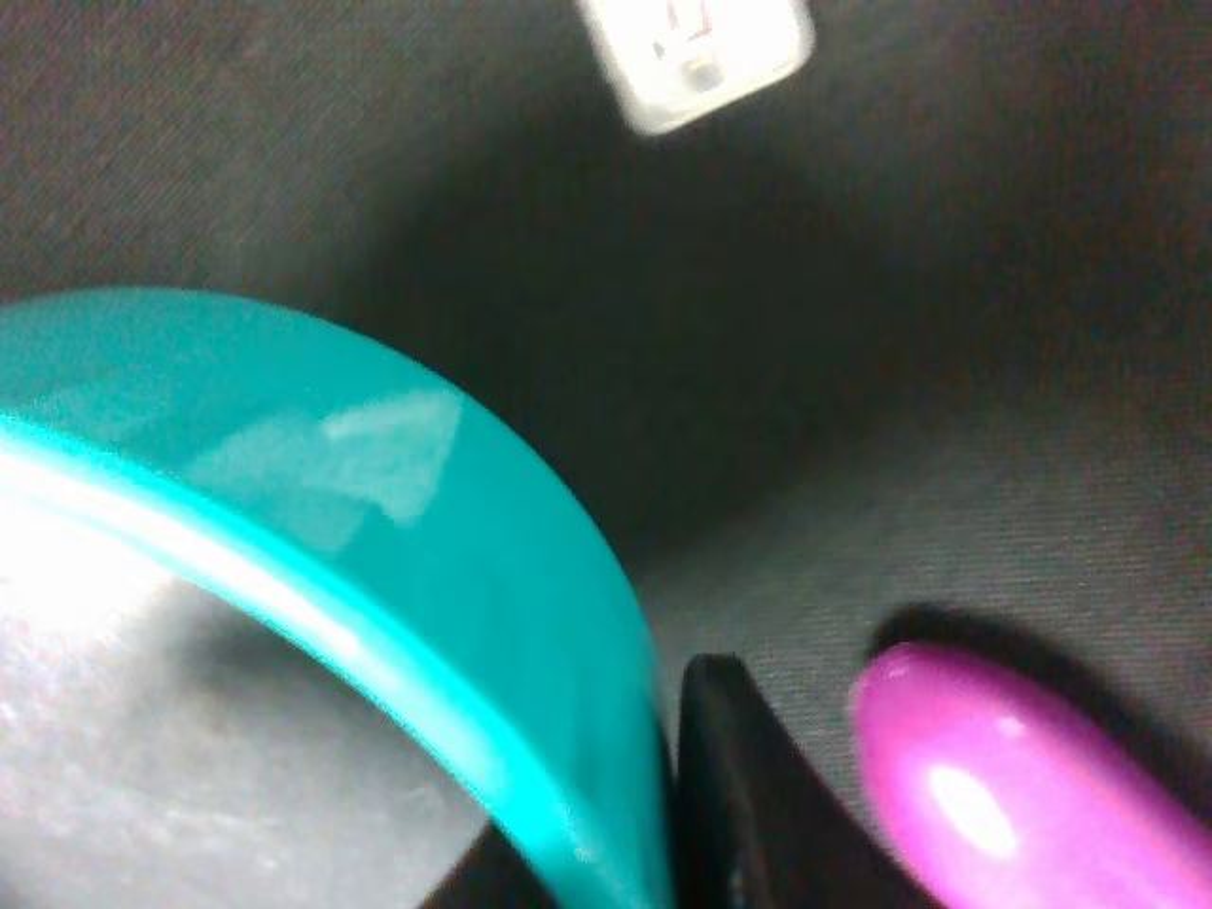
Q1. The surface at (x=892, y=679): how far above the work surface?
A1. 0.8 inches

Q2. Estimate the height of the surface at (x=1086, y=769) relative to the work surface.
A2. 1.3 inches

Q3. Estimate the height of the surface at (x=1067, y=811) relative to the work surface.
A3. 1.5 inches

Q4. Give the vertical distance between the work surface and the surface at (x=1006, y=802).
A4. 1.5 inches

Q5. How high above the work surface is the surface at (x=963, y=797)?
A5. 1.4 inches

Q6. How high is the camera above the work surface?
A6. 9.8 inches

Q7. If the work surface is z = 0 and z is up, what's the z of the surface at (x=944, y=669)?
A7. 0.8 inches

